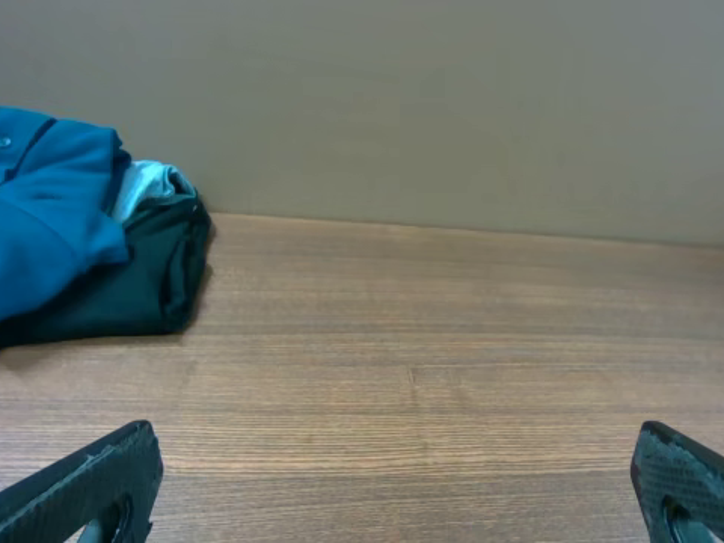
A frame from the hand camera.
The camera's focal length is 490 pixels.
**Question:** Give me the range from the camera to the blue shirt at (8, 198).
**Answer:** 39.5 centimetres

**Question:** In terms of depth, which comes first from the camera: the surface at (462, 122) or the surface at (634, 343)?
**Answer:** the surface at (634, 343)

**Question:** Camera distance of the surface at (712, 141)?
**Answer:** 59.1 centimetres

**Question:** Where along the depth axis is the surface at (27, 377), counting from the camera?
**Answer:** 34.6 centimetres

**Question:** Can you measure the surface at (270, 153) to the surface at (27, 377)?
**Answer:** 33.1 centimetres

